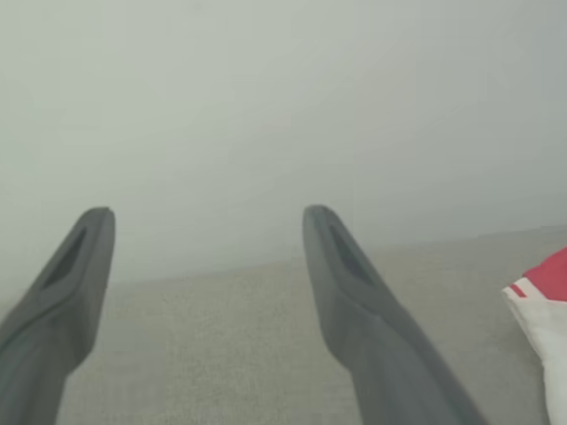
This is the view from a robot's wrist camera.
### The spot at pixel column 11, row 135: more than 1000 mm from the lens or not? (Y/N)
N

### What is the distance between the camera and the spot at pixel column 476, row 166 (mm)? Reply in plain English.
The camera is separated from the spot at pixel column 476, row 166 by 696 mm.

### I need the actual distance from the spot at pixel column 200, row 168 to the spot at pixel column 331, row 146, not the on-screen one. I need it in mm. Reply in plain English.
The 3D distance between the spot at pixel column 200, row 168 and the spot at pixel column 331, row 146 comes to 179 mm.

